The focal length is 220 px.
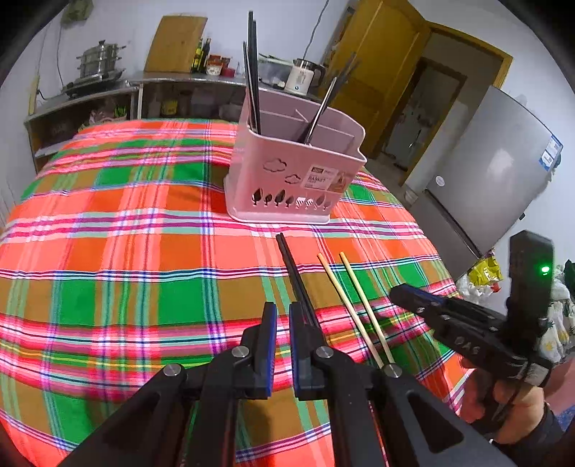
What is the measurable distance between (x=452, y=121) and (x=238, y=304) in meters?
3.203

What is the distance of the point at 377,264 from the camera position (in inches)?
11.44

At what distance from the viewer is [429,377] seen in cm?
19.3

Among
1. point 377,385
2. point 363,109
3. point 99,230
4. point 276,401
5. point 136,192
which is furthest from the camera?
point 363,109

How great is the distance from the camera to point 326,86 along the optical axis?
3.958ft

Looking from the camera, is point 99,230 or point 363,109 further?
point 363,109

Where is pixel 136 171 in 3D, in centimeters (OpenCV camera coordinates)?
(-21.3, -11.5, 24.9)

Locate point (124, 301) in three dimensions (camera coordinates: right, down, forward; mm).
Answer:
(-141, 44, 152)

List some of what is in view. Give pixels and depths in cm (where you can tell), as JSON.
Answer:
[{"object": "kettle", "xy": [302, 75], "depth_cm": 102.1}, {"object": "table", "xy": [126, 252], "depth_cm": 17.9}, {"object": "yellow door", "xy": [381, 61]}, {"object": "pink utensil basket", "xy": [295, 172], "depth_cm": 23.1}, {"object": "grey fridge", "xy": [496, 162]}]

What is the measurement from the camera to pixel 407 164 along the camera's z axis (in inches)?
130.51

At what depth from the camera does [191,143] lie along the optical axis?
0.330 metres

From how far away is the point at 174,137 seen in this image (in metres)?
0.348

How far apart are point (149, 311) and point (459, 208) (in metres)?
1.242

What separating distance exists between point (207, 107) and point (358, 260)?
59.69 inches

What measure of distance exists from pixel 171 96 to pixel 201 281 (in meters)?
1.493

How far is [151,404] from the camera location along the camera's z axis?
1.99 inches

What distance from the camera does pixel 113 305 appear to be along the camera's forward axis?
0.145 meters

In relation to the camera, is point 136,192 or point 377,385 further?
point 136,192
